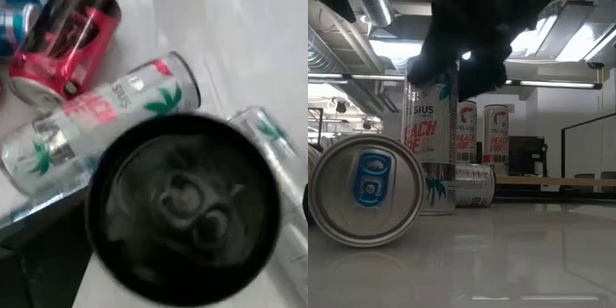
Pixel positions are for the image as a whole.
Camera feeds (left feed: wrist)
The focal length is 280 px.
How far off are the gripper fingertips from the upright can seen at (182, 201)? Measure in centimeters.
Around 2.2 cm, I'd say.
